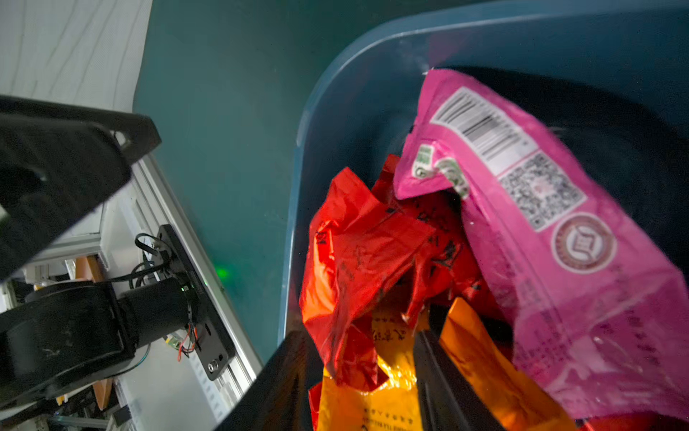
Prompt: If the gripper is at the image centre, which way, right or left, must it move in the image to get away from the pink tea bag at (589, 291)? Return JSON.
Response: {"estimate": "left"}

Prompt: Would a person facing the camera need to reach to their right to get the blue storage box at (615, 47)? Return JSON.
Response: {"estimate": "no"}

